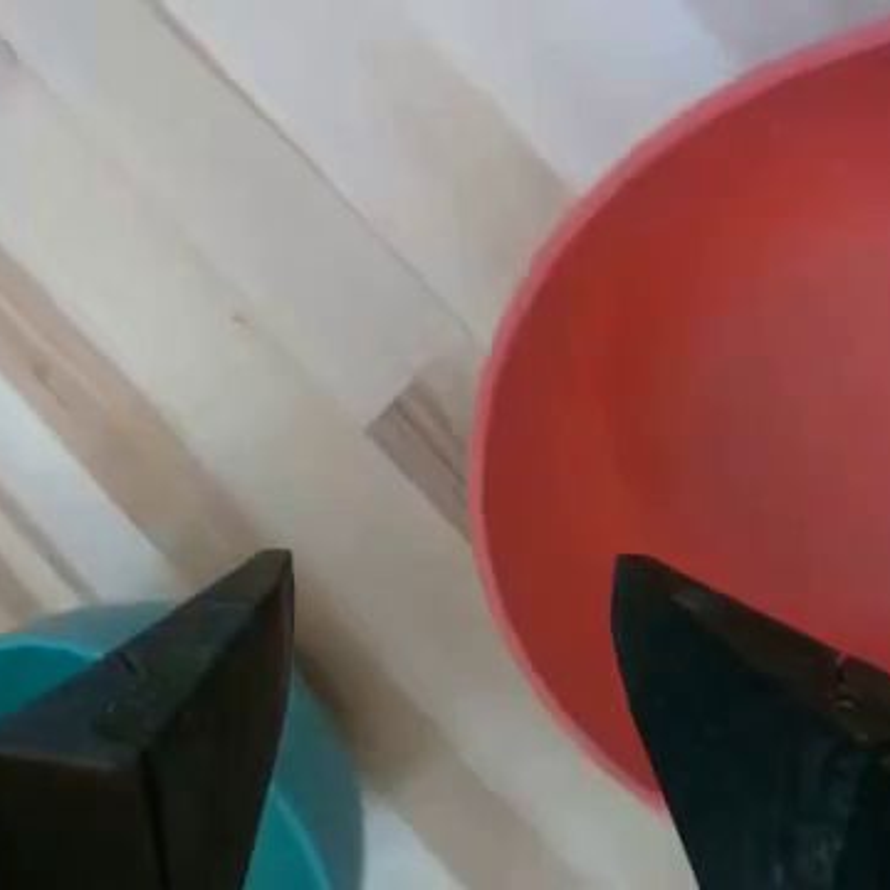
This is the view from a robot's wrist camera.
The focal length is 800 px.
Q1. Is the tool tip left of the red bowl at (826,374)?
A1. Yes.

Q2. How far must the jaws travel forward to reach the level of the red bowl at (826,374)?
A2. Around 67 millimetres.

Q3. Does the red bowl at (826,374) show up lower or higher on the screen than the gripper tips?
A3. Higher.

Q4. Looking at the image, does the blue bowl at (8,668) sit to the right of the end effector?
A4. No.

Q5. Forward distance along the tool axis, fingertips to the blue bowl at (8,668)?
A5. Around 88 millimetres.

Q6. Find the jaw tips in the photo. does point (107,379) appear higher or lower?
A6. Higher.

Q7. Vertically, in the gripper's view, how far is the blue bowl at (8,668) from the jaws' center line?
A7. 78 millimetres down.

